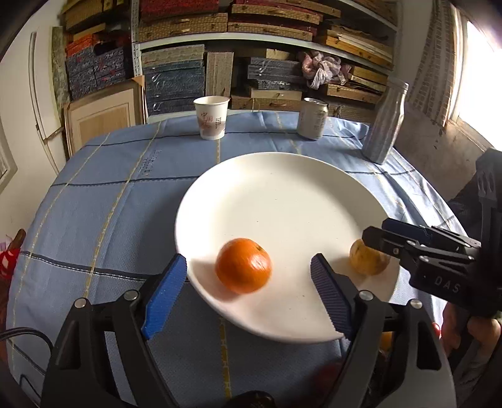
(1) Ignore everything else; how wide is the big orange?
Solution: Approximately 4.3 cm.
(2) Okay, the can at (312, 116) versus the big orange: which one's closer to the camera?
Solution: The big orange.
